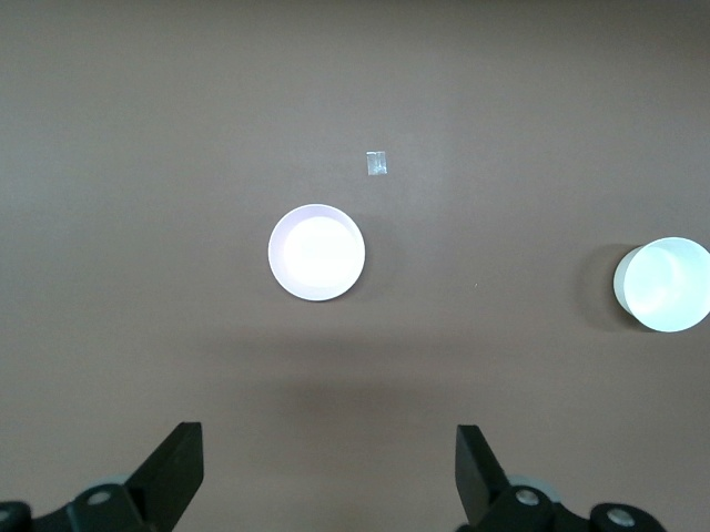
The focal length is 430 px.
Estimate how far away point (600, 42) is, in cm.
54.2
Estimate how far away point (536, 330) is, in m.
0.58
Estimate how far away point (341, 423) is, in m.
0.59
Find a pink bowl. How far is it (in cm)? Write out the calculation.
Location: (316, 252)
Edges: (267, 252), (365, 252)
Apparent span = 365 - 267 = 98 px
Real span ~ 12.5 cm
Distance from the camera = focal length * real span / apparent span = 430 * 12.5 / 98 = 54.8 cm
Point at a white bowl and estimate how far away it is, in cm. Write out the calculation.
Location: (663, 284)
Edges: (661, 238), (661, 331)
Apparent span = 331 - 238 = 93 px
Real span ~ 12.1 cm
Distance from the camera = focal length * real span / apparent span = 430 * 12.1 / 93 = 55.9 cm
